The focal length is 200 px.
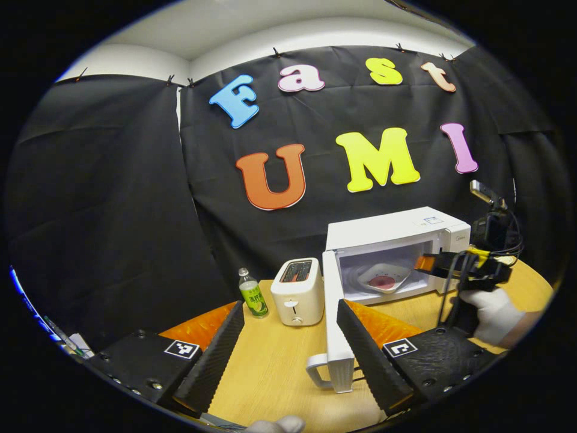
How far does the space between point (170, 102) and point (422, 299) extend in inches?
54.59

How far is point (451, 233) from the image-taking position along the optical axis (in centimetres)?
34.5

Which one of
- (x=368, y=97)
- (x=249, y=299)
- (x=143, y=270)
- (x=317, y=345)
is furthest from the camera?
(x=368, y=97)

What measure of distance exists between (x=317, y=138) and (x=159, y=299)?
1.026 m

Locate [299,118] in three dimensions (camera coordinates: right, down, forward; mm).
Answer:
(43, -488, 744)

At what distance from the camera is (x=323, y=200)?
787mm

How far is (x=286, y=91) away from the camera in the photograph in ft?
2.366

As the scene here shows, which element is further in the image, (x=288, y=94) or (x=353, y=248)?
(x=288, y=94)

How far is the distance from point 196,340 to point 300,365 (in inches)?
15.72

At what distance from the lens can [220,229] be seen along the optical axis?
0.848m

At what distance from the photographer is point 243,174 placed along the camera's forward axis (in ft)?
2.639

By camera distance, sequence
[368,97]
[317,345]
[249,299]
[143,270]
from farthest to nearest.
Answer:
[368,97], [143,270], [249,299], [317,345]

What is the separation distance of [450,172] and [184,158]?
4.147 feet

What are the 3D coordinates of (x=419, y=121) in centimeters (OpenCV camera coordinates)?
(61.3, -51.9, 64.6)

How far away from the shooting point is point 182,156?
750mm

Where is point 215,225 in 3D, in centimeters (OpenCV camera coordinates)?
(-33.9, 4.5, 84.4)

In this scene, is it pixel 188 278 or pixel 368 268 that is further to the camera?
pixel 188 278

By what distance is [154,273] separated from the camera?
0.608 m

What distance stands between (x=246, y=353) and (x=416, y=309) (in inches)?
19.05

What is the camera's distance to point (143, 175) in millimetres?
605

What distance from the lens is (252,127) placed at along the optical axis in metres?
0.775

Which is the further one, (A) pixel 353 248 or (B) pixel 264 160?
(B) pixel 264 160

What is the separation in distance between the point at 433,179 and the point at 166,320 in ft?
4.536
